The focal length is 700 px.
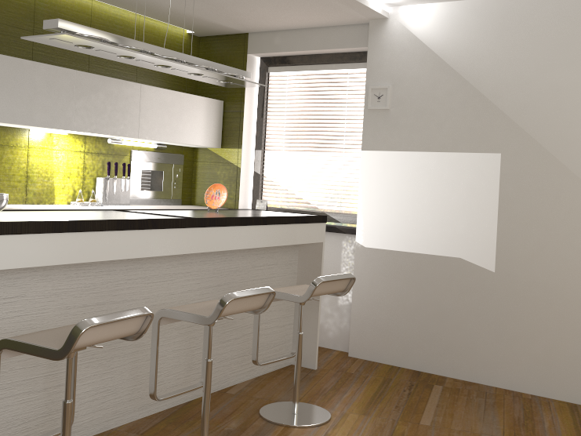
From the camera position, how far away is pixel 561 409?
14.9 ft

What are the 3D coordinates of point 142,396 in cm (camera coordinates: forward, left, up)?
(388, 83, -99)

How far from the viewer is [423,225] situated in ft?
17.1

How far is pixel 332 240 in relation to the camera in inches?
227

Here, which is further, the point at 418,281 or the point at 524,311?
the point at 418,281

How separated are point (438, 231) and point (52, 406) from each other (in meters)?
2.99

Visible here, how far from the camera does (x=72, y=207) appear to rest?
5.02m

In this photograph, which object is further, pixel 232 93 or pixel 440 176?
pixel 232 93

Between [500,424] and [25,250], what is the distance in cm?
289

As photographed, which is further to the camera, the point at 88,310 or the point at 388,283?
the point at 388,283

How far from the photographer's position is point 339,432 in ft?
12.7

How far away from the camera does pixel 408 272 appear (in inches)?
208

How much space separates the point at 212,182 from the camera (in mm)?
6431

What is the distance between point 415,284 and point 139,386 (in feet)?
7.58

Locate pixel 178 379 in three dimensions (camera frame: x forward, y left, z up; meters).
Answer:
(4.13, 0.66, -0.95)

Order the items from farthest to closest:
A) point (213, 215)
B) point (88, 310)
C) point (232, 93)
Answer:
point (232, 93), point (213, 215), point (88, 310)

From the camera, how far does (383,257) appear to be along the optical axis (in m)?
5.41

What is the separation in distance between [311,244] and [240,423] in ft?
5.28

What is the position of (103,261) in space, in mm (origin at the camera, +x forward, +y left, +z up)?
(3556, 956, -223)

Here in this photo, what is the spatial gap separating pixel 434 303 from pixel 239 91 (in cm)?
258

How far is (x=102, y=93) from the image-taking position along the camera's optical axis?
5106 mm

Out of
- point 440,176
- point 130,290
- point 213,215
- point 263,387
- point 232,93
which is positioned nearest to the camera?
point 130,290

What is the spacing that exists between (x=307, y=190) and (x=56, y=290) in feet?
10.3
